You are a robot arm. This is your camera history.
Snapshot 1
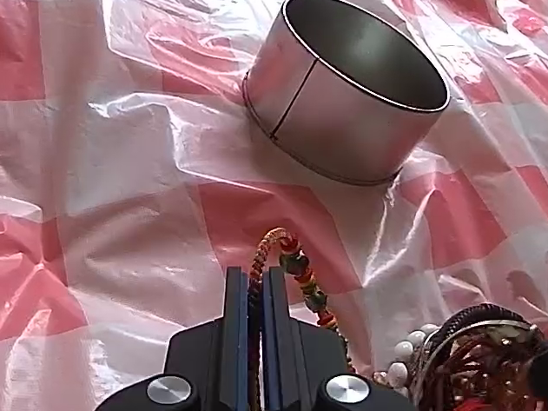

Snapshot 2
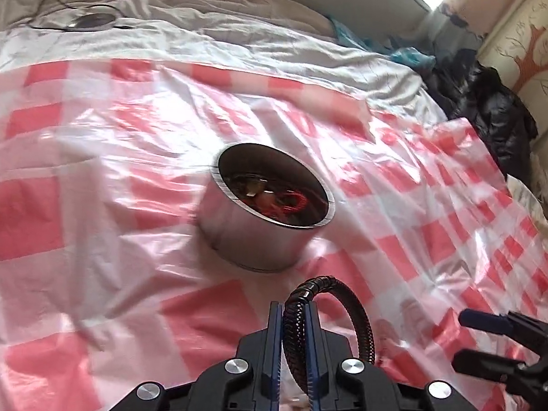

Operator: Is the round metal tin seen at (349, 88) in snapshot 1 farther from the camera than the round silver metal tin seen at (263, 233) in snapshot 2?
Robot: yes
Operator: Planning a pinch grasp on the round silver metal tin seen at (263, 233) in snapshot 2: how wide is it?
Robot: 0.080 meters
